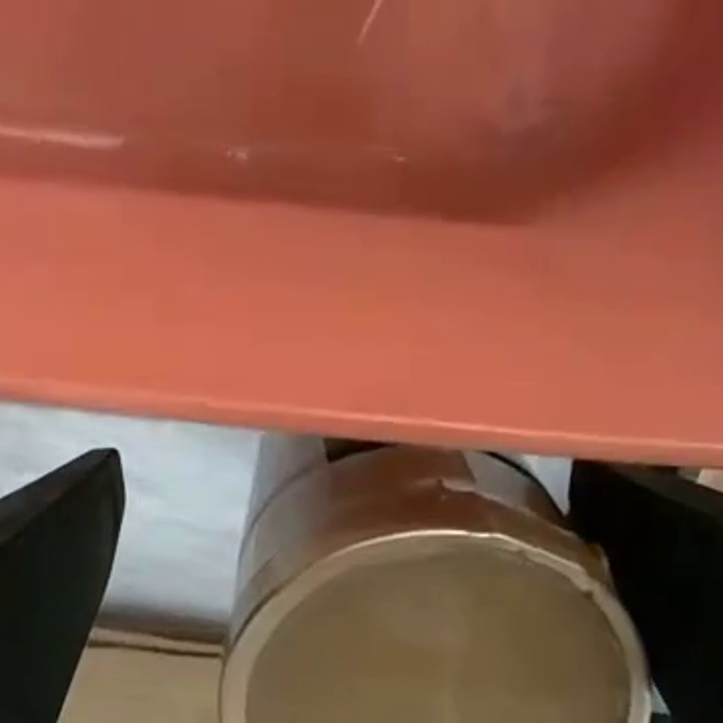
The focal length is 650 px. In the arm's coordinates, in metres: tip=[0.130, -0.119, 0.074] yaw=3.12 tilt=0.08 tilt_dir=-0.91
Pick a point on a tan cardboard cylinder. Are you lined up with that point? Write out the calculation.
Tan cardboard cylinder: pixel (430, 591)
Where the gripper would land: (354, 474)
Error right in the image ≈ 0.008 m
Error up in the image ≈ -0.002 m
Image right, in the arm's axes = (cos(yaw), sin(yaw)) = (cos(3.12), sin(3.12)) = (-1.000, 0.022)
Image up, in the arm's axes = (-sin(yaw), cos(yaw)) = (-0.022, -1.000)
Move = error right * image right + error up * image up = 0.008 * (-1.000, 0.022) + (-0.002) * (-0.022, -1.000) = (-0.008, 0.002) m
New position = tip + move = (0.130, -0.119) + (-0.008, 0.002) = (0.122, -0.117) m
Length of the move = sqrt((-0.008)^2 + 0.002^2) = 0.008 m
Lined up (within 0.02 m)? 0.008 < 0.02, so yes
